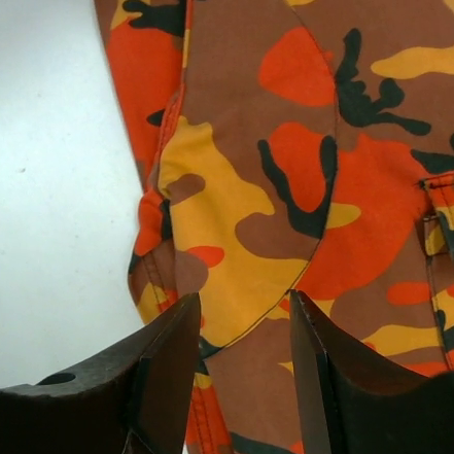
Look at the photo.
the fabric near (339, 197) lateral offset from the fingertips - right: 0.056 m
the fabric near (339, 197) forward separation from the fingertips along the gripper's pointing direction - 0.105 m
